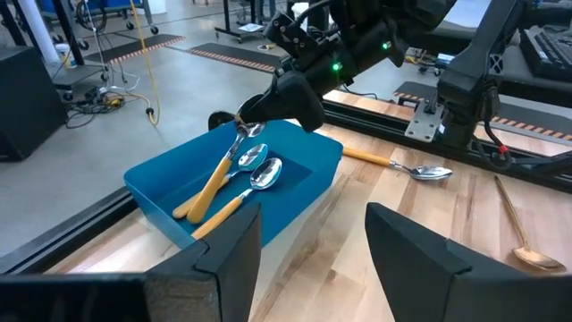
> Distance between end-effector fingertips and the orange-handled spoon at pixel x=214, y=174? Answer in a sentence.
From the end effector fingertips to the orange-handled spoon at pixel x=214, y=174 it is 30.9 cm.
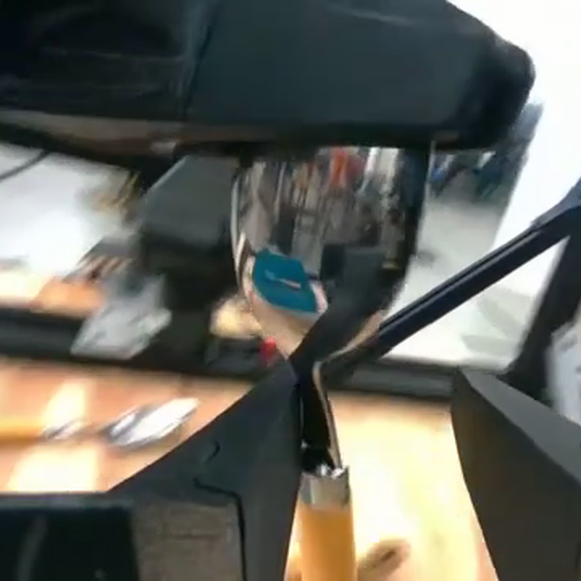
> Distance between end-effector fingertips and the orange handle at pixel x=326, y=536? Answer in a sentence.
From the end effector fingertips to the orange handle at pixel x=326, y=536 it is 3.1 cm.
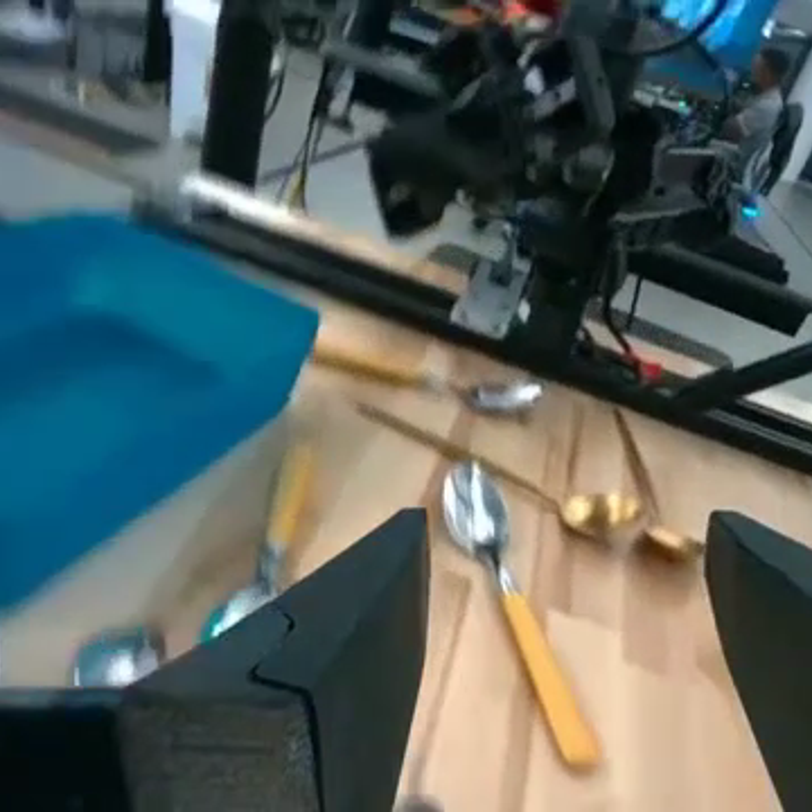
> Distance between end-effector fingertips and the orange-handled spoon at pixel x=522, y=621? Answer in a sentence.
From the end effector fingertips to the orange-handled spoon at pixel x=522, y=621 it is 28.3 cm.
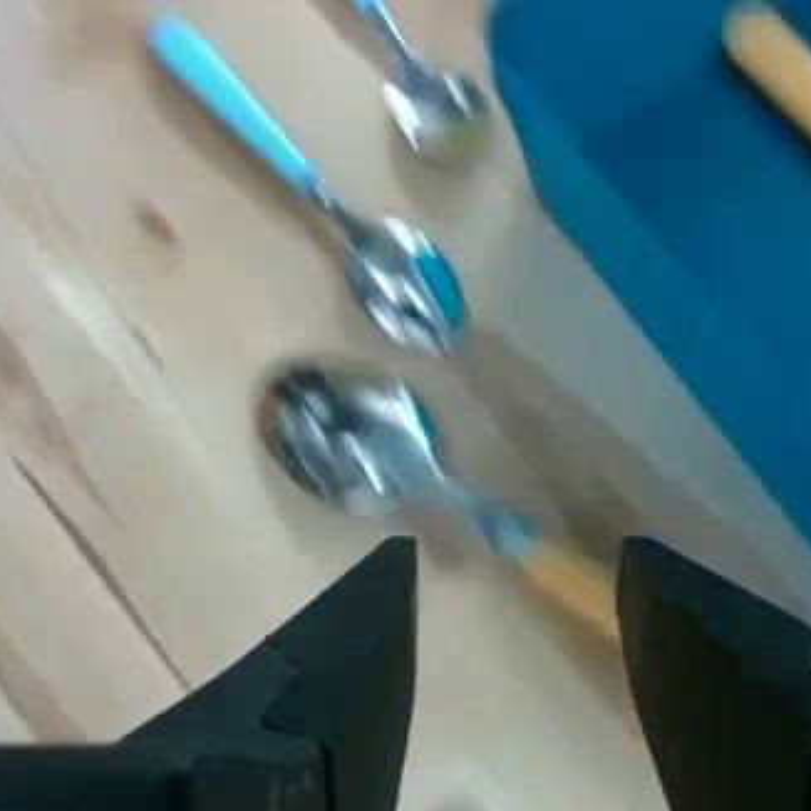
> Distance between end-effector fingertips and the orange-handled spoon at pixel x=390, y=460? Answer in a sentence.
From the end effector fingertips to the orange-handled spoon at pixel x=390, y=460 it is 12.6 cm.
